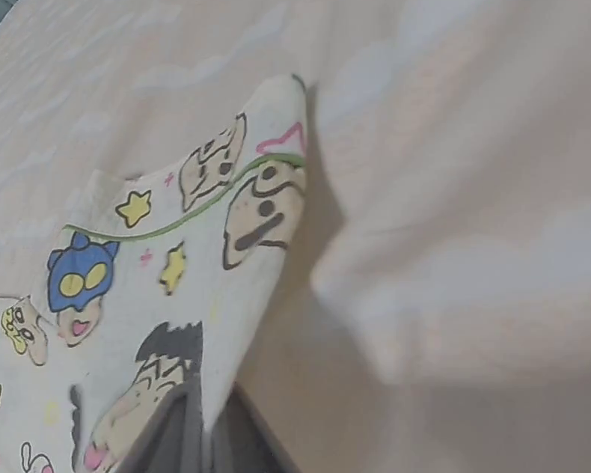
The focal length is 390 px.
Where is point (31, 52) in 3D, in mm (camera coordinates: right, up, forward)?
(-423, 300, 487)

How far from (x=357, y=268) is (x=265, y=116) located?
0.205 ft

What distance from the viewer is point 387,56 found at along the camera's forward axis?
0.333 ft

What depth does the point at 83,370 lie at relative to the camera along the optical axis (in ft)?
0.51

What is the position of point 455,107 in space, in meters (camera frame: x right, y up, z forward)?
(0.036, 0.027, 0.081)

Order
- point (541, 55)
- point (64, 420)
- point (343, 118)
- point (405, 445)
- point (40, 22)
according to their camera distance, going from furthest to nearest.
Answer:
point (40, 22), point (64, 420), point (343, 118), point (405, 445), point (541, 55)

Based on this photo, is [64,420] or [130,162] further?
[130,162]

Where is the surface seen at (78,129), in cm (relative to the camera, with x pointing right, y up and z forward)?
(-16.3, 7.9, 25.4)

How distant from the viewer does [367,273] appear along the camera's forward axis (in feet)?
0.30

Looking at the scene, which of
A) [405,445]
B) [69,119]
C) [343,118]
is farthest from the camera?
[69,119]

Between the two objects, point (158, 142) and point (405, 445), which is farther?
point (158, 142)

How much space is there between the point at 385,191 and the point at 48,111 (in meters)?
0.37

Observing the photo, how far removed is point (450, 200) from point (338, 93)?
5.8 cm

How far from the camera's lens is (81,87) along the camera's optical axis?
0.29 meters

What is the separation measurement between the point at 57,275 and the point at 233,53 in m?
0.15

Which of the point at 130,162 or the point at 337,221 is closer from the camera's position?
the point at 337,221

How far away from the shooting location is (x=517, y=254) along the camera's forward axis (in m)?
0.08

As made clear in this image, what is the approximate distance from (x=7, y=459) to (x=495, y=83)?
0.26m

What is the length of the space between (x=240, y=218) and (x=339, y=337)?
0.04 metres

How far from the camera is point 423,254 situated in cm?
8.6

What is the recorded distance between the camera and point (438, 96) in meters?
0.09

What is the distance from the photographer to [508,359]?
81 millimetres

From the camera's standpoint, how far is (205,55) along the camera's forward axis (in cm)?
20.3
